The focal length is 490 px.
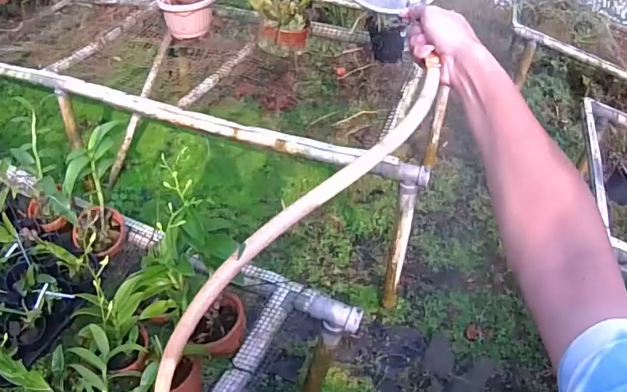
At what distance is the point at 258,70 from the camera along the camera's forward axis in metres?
2.861

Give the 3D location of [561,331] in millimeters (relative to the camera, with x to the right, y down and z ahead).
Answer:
(184, 99, 319)

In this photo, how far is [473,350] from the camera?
67.06 inches

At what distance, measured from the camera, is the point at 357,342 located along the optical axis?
1679 millimetres

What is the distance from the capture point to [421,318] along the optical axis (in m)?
1.793

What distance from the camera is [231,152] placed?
2459mm

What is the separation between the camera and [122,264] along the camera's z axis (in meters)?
1.215

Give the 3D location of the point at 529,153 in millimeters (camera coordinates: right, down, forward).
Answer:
(194, -37, 409)

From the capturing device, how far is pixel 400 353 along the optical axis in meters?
1.673

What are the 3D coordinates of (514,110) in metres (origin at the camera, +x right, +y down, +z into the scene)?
(0.193, -0.079, 0.436)

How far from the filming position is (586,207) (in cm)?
36.7

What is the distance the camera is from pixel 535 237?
0.378 metres
